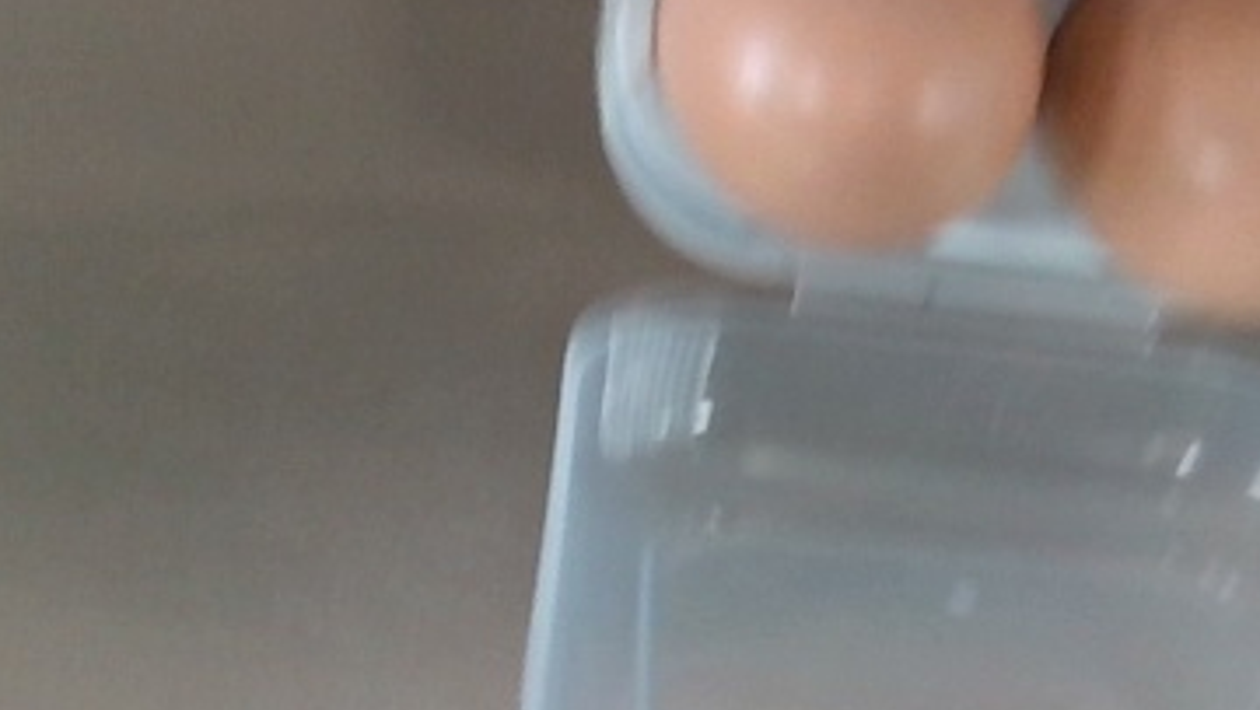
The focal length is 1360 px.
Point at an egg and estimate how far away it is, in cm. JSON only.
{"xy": [845, 5], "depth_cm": 13.8}
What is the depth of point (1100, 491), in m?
0.23
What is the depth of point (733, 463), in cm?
21.6
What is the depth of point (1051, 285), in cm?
18.5
